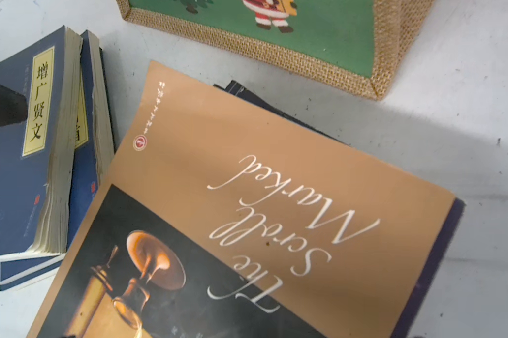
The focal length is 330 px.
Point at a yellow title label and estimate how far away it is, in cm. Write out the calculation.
Position in the image: (41, 88)
Opposite edges: (34, 153), (45, 51)
Size in pixels = sqrt((45 - 34)^2 + (153 - 51)^2) = 103 px
True size: about 9.0 cm
Distance from the camera = focal length * true size / size in pixels = 330 * 9.0 / 103 = 28.8 cm
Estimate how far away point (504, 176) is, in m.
0.175
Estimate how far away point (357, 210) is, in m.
0.124
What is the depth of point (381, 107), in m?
0.208
